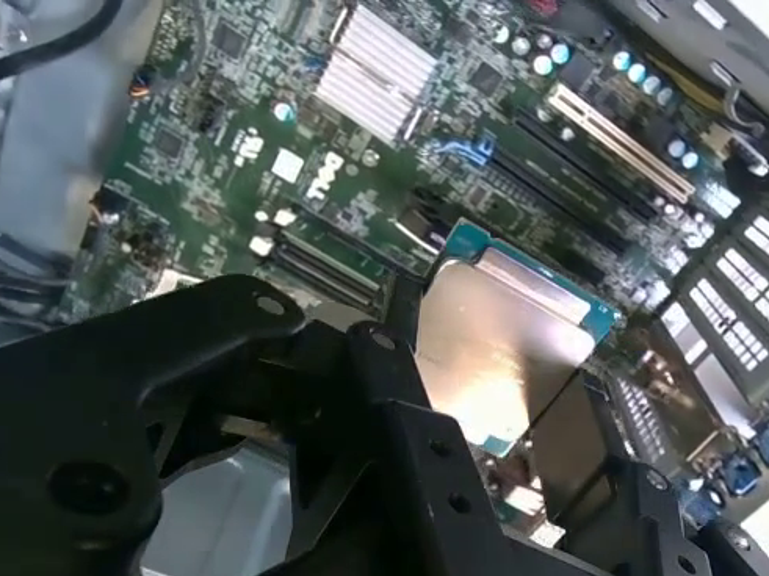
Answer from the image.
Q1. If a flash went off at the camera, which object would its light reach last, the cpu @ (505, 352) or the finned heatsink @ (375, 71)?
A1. The finned heatsink.

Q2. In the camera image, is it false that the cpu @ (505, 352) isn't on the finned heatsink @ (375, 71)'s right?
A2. Yes.

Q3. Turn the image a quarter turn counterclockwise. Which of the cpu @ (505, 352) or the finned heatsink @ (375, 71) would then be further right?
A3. The cpu.

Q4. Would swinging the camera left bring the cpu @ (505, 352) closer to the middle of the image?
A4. No.

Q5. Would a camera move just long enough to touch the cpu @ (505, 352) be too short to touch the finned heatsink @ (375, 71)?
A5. Yes.

